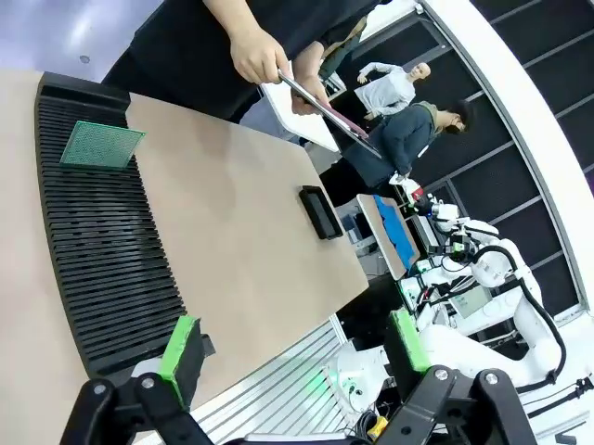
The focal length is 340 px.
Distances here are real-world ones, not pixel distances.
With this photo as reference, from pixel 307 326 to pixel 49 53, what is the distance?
6.303 feet

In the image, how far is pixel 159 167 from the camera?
589mm

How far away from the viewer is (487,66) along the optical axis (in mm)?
3721

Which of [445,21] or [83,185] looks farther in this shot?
[445,21]

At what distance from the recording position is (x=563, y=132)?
3.333m

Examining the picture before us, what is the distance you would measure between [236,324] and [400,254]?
1961 millimetres

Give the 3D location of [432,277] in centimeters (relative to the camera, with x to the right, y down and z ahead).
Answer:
(86.1, 31.9, 200.5)

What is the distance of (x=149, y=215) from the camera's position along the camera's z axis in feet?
1.627

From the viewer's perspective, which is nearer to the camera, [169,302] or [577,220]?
[169,302]

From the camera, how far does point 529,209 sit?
12.806ft

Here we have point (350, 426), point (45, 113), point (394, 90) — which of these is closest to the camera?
point (45, 113)

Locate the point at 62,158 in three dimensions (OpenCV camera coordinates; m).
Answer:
(-0.327, -0.096, 0.384)

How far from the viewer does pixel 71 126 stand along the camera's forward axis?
1.379 feet

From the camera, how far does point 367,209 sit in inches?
83.20

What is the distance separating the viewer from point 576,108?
3.180 meters

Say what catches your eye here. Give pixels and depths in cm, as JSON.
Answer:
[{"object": "PCB", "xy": [100, 145], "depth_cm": 41.5}, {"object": "rack", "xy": [103, 251], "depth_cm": 39.6}]

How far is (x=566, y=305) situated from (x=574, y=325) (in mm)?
689
